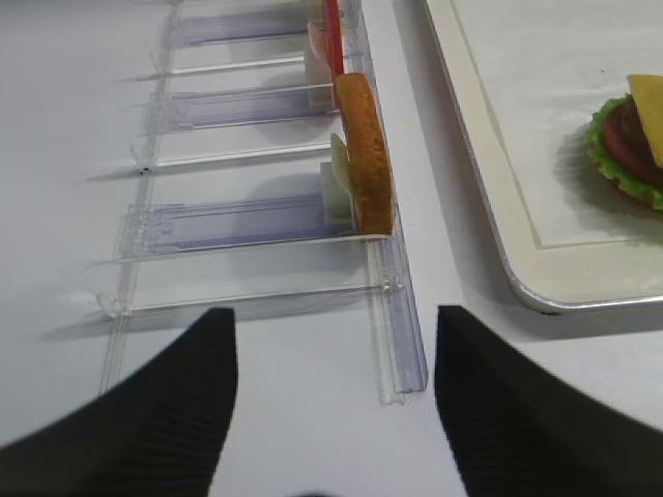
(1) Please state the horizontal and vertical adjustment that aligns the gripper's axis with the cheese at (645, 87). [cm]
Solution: You'd move 20 centimeters right and 3 centimeters up.
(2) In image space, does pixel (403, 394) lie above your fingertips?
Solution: No.
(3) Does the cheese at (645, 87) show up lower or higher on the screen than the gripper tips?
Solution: In the image, the cheese at (645, 87) appears higher than the gripper tips.
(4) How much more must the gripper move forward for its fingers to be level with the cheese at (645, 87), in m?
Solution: Looks like 0.23 meters.
